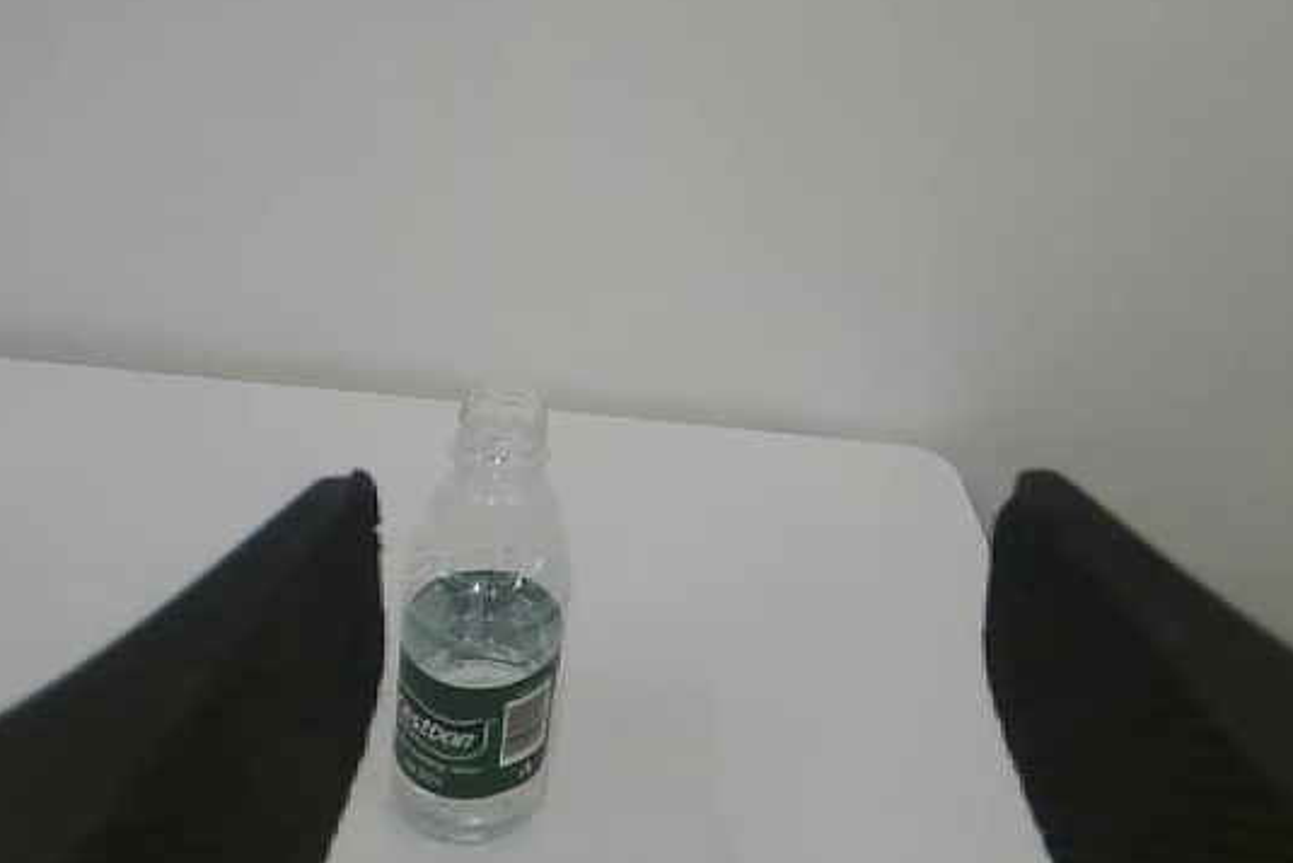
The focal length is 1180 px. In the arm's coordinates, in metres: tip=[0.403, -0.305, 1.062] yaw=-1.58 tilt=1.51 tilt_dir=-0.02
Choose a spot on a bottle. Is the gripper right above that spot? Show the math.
Bottle: pixel (484, 591)
Going straight down, the gripper lands: below the image
Gap right in the image ≈ -0.031 m
Gap up in the image ≈ 0.205 m
Image right, in the arm's axes = (cos(yaw), sin(yaw)) = (cos(-1.58), sin(-1.58)) = (-0.009, -1.000)
Image up, in the arm's axes = (-sin(yaw), cos(yaw)) = (1.000, -0.009)
Move = gap right × image right + gap up × image up = -0.031 × (-0.009, -1.000) + 0.205 × (1.000, -0.009) = (0.205, 0.029) m
Target = tip + move = (0.403, -0.305) + (0.205, 0.029) = (0.608, -0.276) m
Length of the move = √(0.205² + 0.029²) = 0.207 m
Lined up (within 0.02 m)? 0.207 ≥ 0.02, so no
